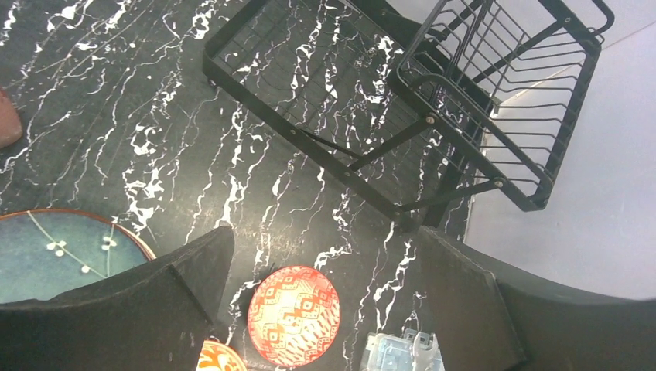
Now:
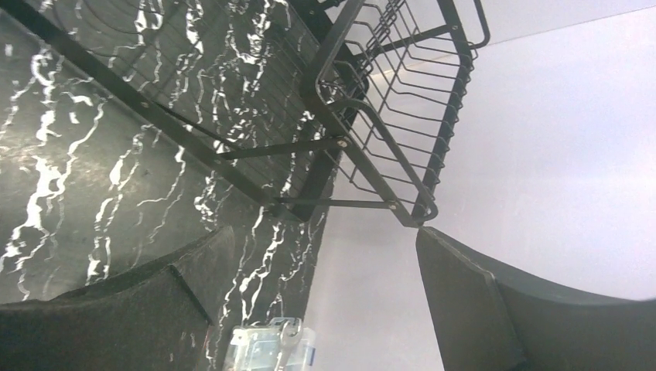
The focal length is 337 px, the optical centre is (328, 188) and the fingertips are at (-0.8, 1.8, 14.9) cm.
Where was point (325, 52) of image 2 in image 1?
[406, 48]
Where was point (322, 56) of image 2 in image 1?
[404, 52]
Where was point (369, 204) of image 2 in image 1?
[478, 188]
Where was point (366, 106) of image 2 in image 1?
[443, 80]
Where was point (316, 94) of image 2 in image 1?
[399, 80]
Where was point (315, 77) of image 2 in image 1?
[396, 66]
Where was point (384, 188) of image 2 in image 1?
[489, 168]
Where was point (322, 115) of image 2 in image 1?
[408, 96]
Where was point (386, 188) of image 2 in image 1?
[492, 168]
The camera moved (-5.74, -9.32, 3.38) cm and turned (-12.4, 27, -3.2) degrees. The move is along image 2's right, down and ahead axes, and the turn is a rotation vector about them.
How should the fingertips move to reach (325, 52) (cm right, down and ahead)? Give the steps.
Match in image 1: (406, 48)
Lens distortion: small
With the camera's turn undone = (406, 48) rotated by (12.4, -27, 3.2) degrees = (254, -47)
Parallax in y = -47 - 52 = -99 px
Pixels from centre = -47 - 188 = -235 px
Depth = (focal length * move down - pixels from centre * move ahead) / parallax = (337 * (-9.32) - (-235) * 3.38) / (-99) = (-3140.84 - (-794.3)) / (-99) = -2346.54 / (-99) = 23.7 cm
Right of the camera = (x - centre x) * depth / focal length = (325 - 328) * 23.7 / 337 = -0.2 cm
Down from the camera = (y - centre y) * depth / focal length = (52 - 188) * 23.7 / 337 = -9.6 cm
Offset = (right, down, depth) - fingertips = (-0.2, -9.6, 23.7) - (-0.8, 1.8, 14.9) = (0.6, -11.4, 8.8) cm
Between the fingers? no
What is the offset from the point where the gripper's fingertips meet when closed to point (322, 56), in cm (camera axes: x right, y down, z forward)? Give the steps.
Match in image 1: (404, 52)
Lens distortion: small
With the camera's turn undone = (404, 52) rotated by (12.4, -27, 3.2) degrees = (252, -43)
Parallax in y = -43 - 56 = -99 px
Pixels from centre = -43 - 188 = -231 px
Depth = (focal length * move down - pixels from centre * move ahead) / parallax = (337 * (-9.32) - (-231) * 3.38) / (-99) = (-3140.84 - (-780.78)) / (-99) = -2360.06 / (-99) = 23.8 cm
Right of the camera ~ -0.4 cm
Down from the camera ~ -9.5 cm
Offset = (right, down, depth) - fingertips = (-0.4, -9.5, 23.8) - (-0.8, 1.8, 14.9) = (0.4, -11.3, 8.9) cm
Between the fingers? no
